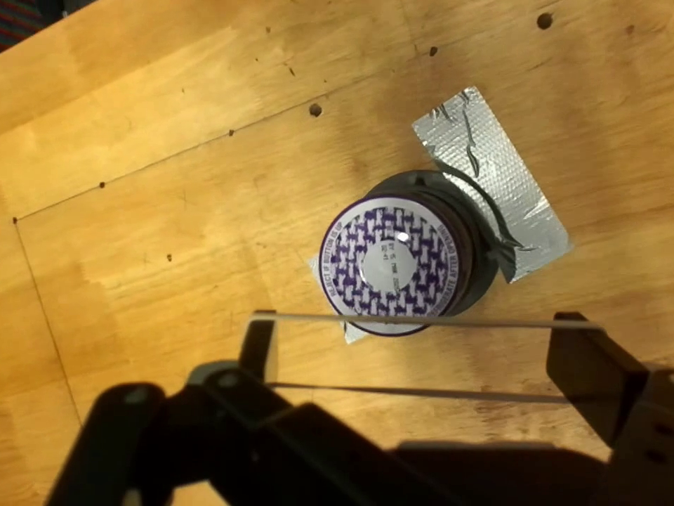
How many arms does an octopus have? An octopus has eight arms.
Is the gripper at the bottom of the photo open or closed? The gripper is open, with a wide gap between its two fingers.
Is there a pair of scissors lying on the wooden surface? No, there isn't.
Please identify which of the point at (313, 362) and the jar @ (390, 267) is nearest the camera. The jar @ (390, 267)
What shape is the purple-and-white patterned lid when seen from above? Round
Is the point at (580, 185) or the point at (137, 195) the nearer one? The point at (580, 185)
